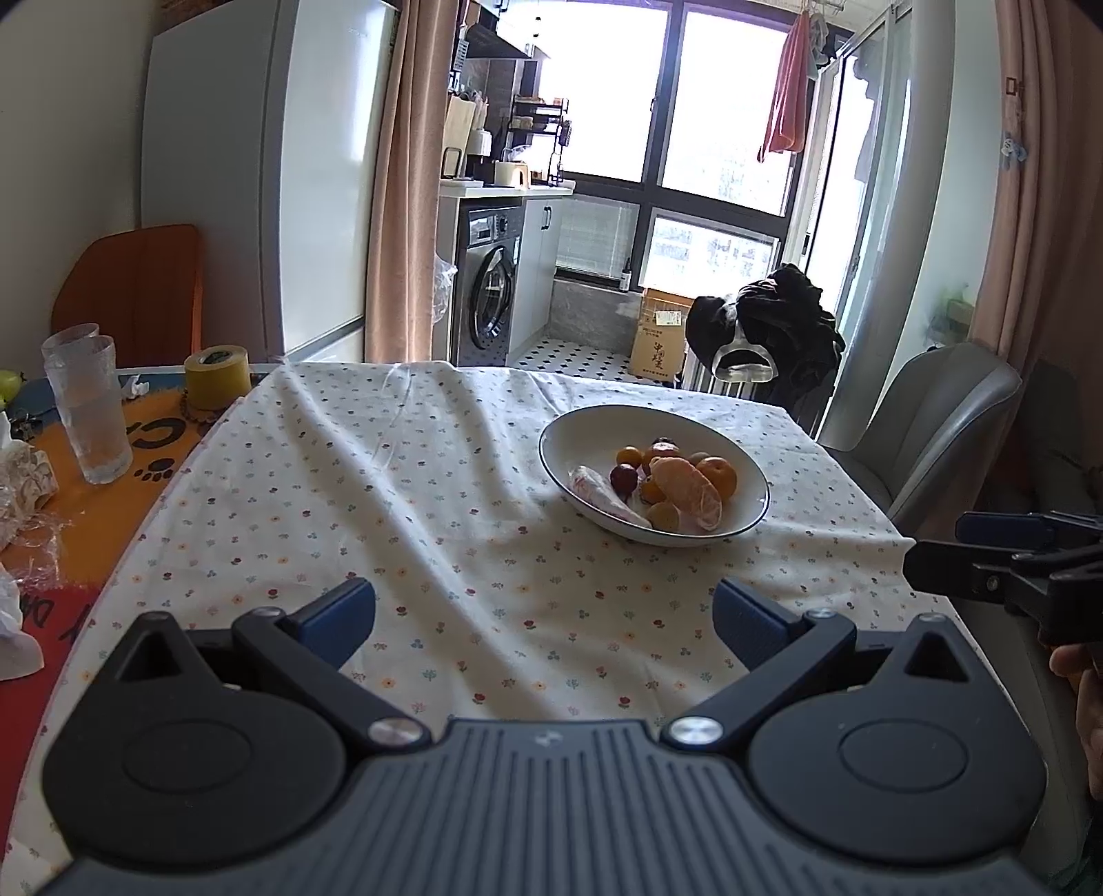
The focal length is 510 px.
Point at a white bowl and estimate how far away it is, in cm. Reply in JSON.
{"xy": [587, 437], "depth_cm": 49.0}
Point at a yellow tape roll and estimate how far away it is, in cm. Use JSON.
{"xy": [216, 374], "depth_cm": 47.5}
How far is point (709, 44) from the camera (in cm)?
202.0
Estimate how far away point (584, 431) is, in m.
0.491
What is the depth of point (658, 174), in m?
2.521
